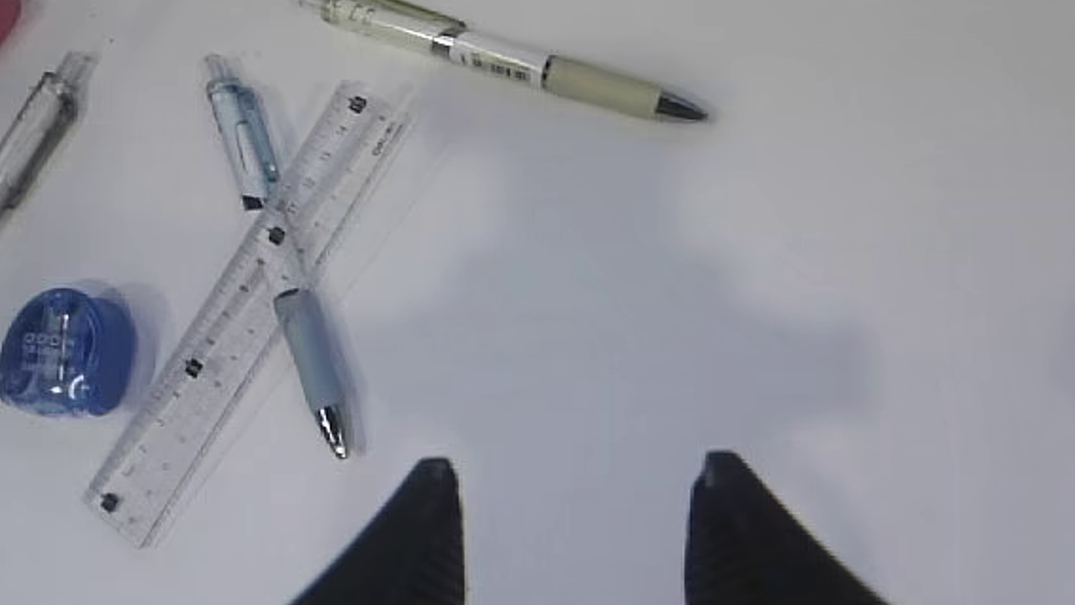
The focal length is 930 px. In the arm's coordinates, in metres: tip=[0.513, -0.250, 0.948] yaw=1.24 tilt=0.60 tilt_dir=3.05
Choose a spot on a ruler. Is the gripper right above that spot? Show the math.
Ruler: at (137, 488)
Going straight down, the gripper lands at: (640, 452)
Offset right in the image: about -0.159 m
Offset up in the image: about -0.010 m
Image right, in the arm's axes = (cos(yaw), sin(yaw)) = (cos(1.24), sin(1.24)) = (0.325, 0.946)
Image up, in the arm's axes = (-sin(yaw), cos(yaw)) = (-0.946, 0.325)
Move = offset right * image right + offset up * image up = -0.159 * (0.325, 0.946) + (-0.010) * (-0.946, 0.325) = (-0.042, -0.154) m
Target = tip + move = (0.513, -0.250) + (-0.042, -0.154) = (0.471, -0.404) m
Length of the move = sqrt((-0.042)^2 + (-0.154)^2) = 0.160 m
Lined up (within 0.02 m)? 0.160 >= 0.02, so no
